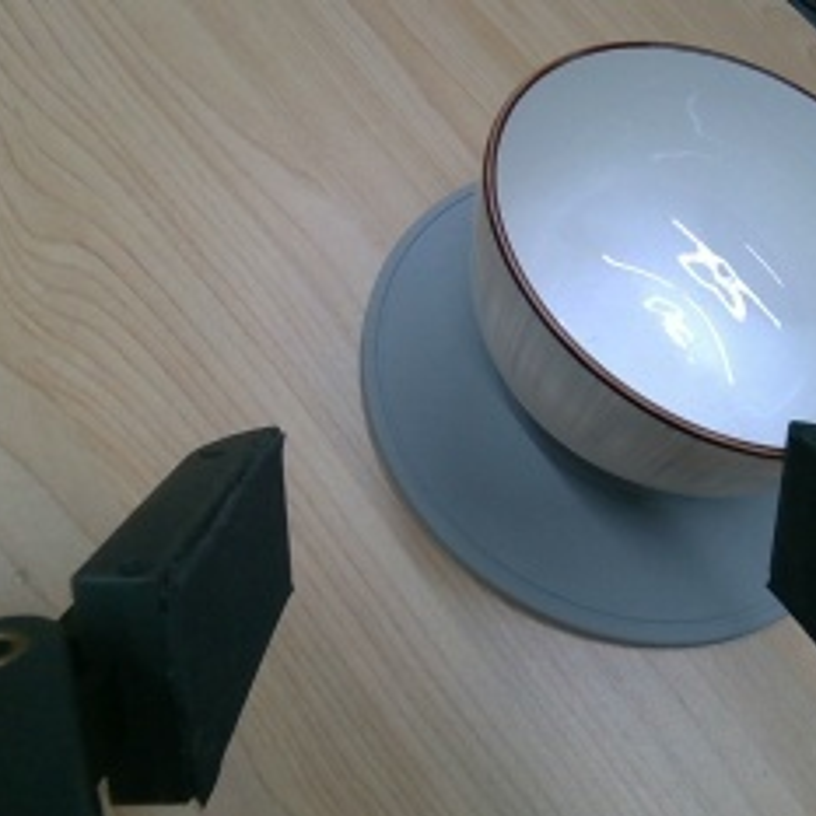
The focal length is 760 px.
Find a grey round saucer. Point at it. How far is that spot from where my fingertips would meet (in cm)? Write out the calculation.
Where the fingertips would meet: pixel (531, 464), depth: about 11.2 cm
Grey round saucer: pixel (520, 509), depth: about 20.2 cm
Forward = object depth - fingertip depth = 20.2 - 11.2 = 9.0 cm
Right of the fingertips: about 0.4 cm
Down from the fingertips: about 1.7 cm
Distance = sqrt(forward^2 + right^2 + down^2) = sqrt(9.0^2 + 0.4^2 + 1.7^2) = 9.2 cm
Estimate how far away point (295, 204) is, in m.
0.236
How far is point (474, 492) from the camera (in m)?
0.202
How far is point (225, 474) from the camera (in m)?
0.085
